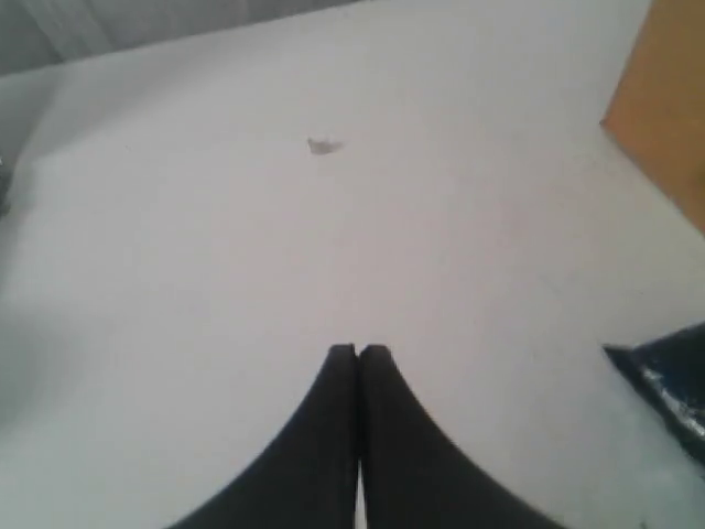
(1) Please tell me the depth of the scrap @ (322,144) as seen from the camera. [millimeters] A rough figure will do. Say it as you would aloud.
Solution: four hundred twenty-nine millimetres
(2) Please tell me the depth of the bag @ (662,121) as seen from the camera. [millimeters] A rough figure will do. Say it as you would aloud.
Solution: three hundred thirteen millimetres
(3) Please tell me the depth of point (128,227) as seen from the camera. [millimeters] A rough figure will do. Say it as you would aloud.
Solution: four hundred millimetres
(4) Please tell me the depth of point (315,29) as seen from the camera. [millimeters] A rough figure will do. Say it as you would aloud.
Solution: five hundred fifty-one millimetres
(5) Please tell me the depth of point (629,294) as seen from the camera. [millimeters] A rough figure will do. Say it as you would aloud.
Solution: three hundred three millimetres
(6) Please tell me the depth of point (534,474) as seen from the camera. [millimeters] A rough figure will do. Say it as you would aloud.
Solution: two hundred fifty-two millimetres
(7) Point (67,268) and point (107,74): which one is nearer to the camera?
Solution: point (67,268)
